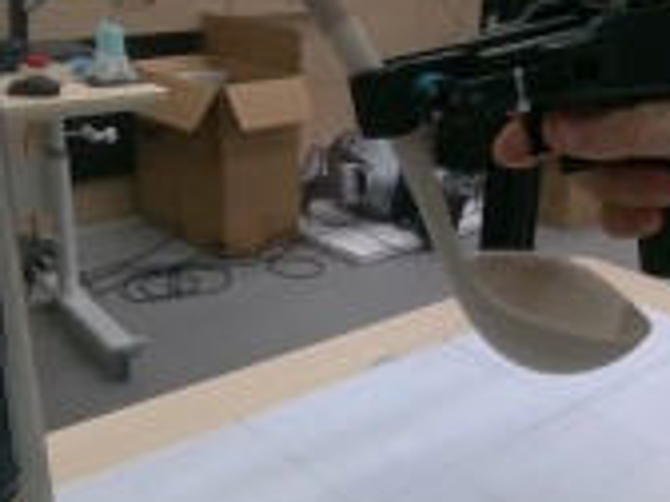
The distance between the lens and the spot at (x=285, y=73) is 289 centimetres.
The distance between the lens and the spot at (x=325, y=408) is 62 centimetres.
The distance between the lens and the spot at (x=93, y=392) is 204 centimetres.
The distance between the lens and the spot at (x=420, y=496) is 52 centimetres.
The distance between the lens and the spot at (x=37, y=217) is 262 centimetres.
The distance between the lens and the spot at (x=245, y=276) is 273 centimetres.
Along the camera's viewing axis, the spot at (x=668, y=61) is 28 centimetres out.
